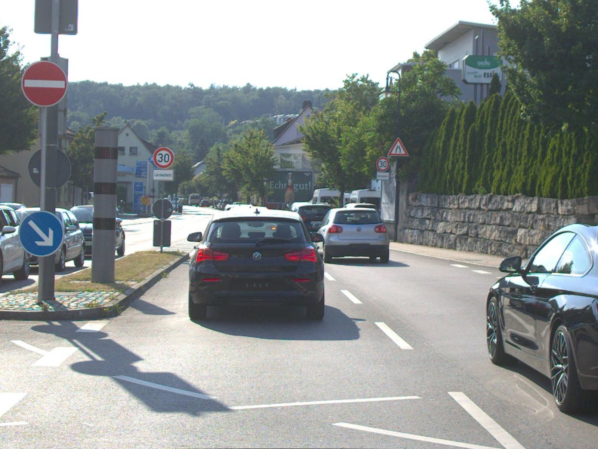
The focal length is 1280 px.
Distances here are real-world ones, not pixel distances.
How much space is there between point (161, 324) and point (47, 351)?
311cm

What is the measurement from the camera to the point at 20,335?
1435cm

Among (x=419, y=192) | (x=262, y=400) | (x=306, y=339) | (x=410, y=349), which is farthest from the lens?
(x=419, y=192)

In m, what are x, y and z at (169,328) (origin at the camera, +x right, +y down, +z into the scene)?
(-1.56, 1.25, 15.40)

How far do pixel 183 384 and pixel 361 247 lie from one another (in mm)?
22499

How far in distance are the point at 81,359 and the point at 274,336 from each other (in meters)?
2.87

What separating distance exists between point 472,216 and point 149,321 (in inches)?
1115

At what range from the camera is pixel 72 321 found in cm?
1645

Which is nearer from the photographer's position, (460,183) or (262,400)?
(262,400)

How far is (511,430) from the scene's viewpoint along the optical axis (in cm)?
884

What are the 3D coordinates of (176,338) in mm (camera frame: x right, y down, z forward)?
(-1372, 1271, 14397)

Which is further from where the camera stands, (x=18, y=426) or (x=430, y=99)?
(x=430, y=99)

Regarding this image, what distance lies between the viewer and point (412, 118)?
5237 cm

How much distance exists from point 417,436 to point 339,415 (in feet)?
2.90

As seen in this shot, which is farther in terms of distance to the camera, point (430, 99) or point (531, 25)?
point (430, 99)

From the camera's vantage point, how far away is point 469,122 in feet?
152

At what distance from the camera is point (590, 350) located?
887cm

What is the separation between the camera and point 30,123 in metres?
58.7

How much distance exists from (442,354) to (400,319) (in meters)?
3.78

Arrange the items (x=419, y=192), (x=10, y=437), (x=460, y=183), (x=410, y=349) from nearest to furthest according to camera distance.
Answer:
(x=10, y=437)
(x=410, y=349)
(x=460, y=183)
(x=419, y=192)

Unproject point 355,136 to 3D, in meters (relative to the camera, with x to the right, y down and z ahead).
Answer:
(2.58, -3.98, 58.46)

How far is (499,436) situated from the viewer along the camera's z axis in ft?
28.1

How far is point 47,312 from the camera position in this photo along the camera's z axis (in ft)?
53.9
